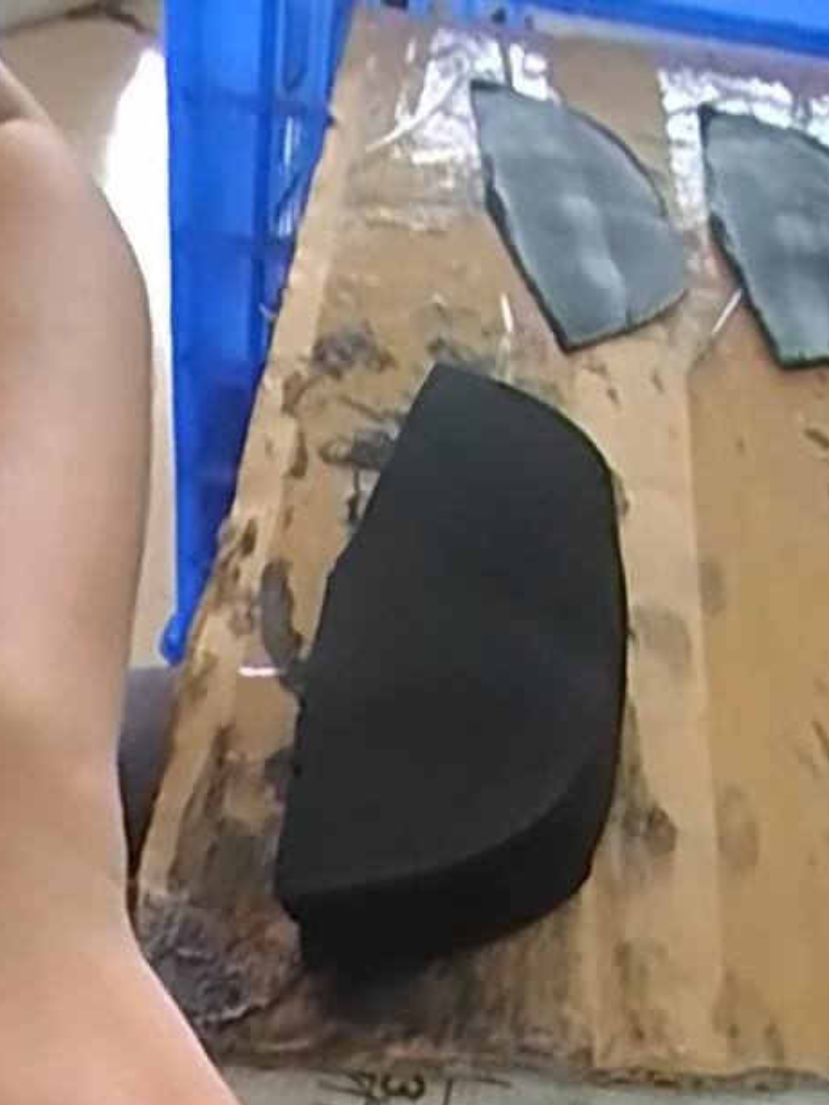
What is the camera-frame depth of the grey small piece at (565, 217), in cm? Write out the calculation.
Opposite edges: (480, 80), (603, 341)
Real span across the view: about 7.8 cm
Span in the image = sqrt((603 - 480)^2 + (341 - 80)^2) = 289 px
Focal length: about 1420 px
Depth = focal length * real span / span in the image = 1420 * 7.8 / 289 = 38.3 cm
